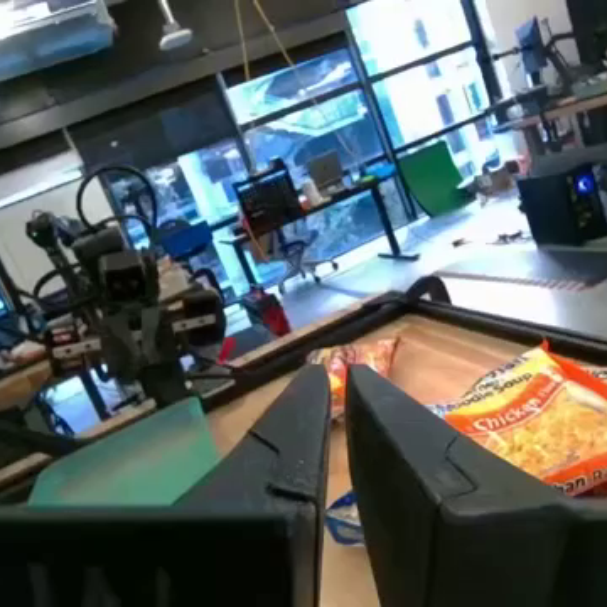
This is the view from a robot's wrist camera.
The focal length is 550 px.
Need the vertical delta between the gripper's pointing axis and the orange maruchan noodle packet at (560,427) in tool coordinates. Roughly is fine. Spell it out. Down fourteen centimetres
What's the horizontal offset of the orange maruchan noodle packet at (560,427) from the tool tip in this view? Roughly is fine. Spell it out. Right sixteen centimetres
If we only count the gripper's forward direction, how far is the orange maruchan noodle packet at (560,427) from the fingertips? Roughly is fine. Spell it out. Twenty-one centimetres
